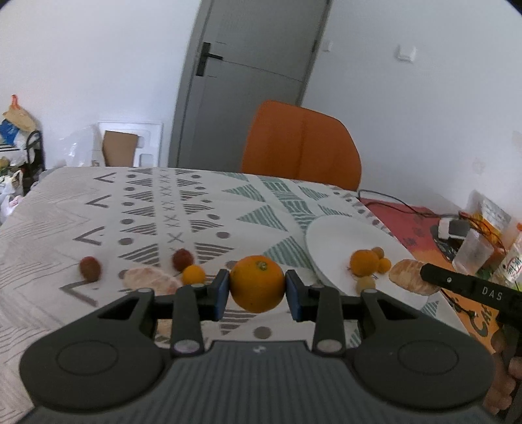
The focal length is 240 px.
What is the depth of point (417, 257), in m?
0.43
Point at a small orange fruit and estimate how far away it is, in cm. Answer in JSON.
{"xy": [193, 274], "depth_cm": 23.5}
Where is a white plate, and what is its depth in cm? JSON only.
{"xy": [329, 234], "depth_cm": 35.7}
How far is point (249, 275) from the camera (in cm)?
13.2
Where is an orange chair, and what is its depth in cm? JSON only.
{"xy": [301, 145], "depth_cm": 82.4}
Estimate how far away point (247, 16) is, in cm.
117.6
